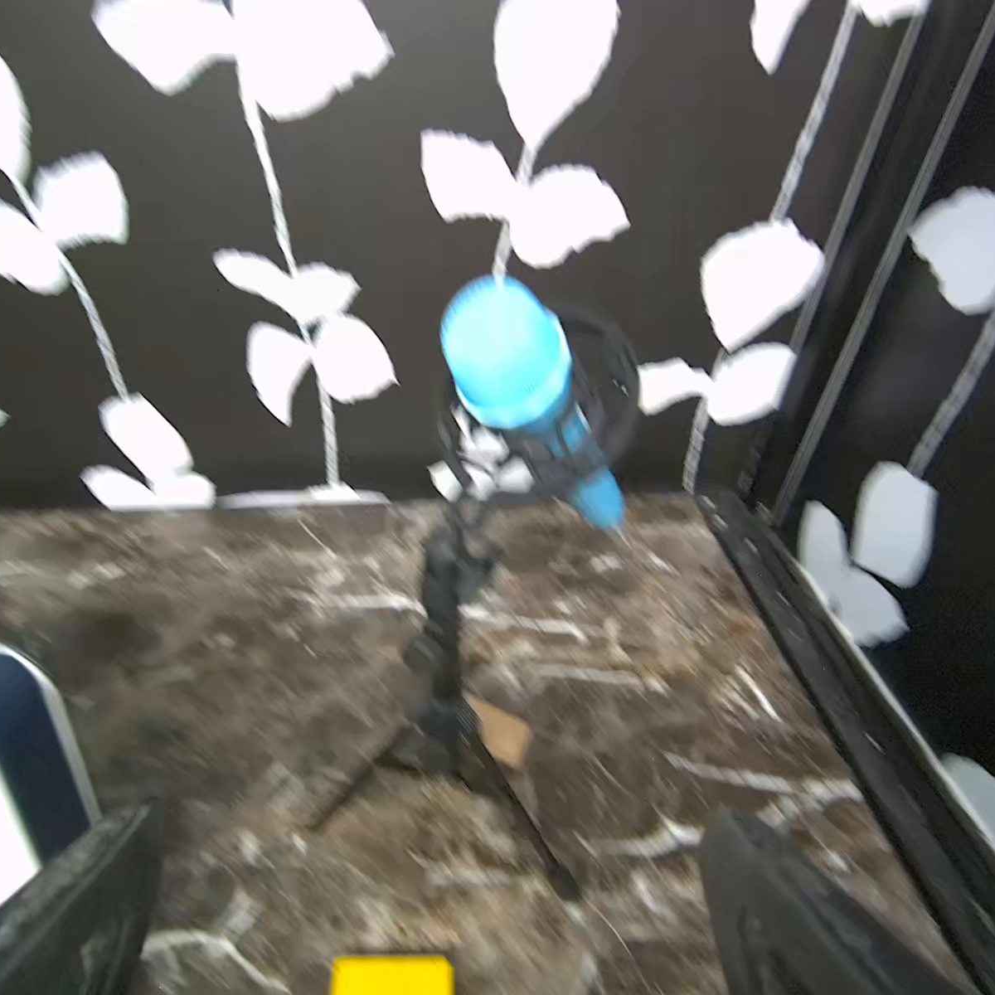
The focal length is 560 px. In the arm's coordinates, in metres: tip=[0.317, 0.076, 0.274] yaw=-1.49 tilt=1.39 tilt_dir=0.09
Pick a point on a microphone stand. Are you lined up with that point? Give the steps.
Microphone stand: pixel (443, 620)
Going straight down, the gripper lands: below the image
Offset right in the image: about 0.003 m
Offset up in the image: about 0.136 m
Image right, in the arm's axes = (cos(yaw), sin(yaw)) = (cos(-1.49), sin(-1.49)) = (0.081, -0.997)
Image up, in the arm's axes = (-sin(yaw), cos(yaw)) = (0.997, 0.081)
Move = offset right * image right + offset up * image up = 0.003 * (0.081, -0.997) + 0.136 * (0.997, 0.081) = (0.136, 0.008) m
Goal = tip + move = (0.317, 0.076) + (0.136, 0.008) = (0.453, 0.084) m
Length of the move = sqrt(0.136^2 + 0.008^2) = 0.136 m
Lined up (within 0.02 m)? 0.136 >= 0.02, so no
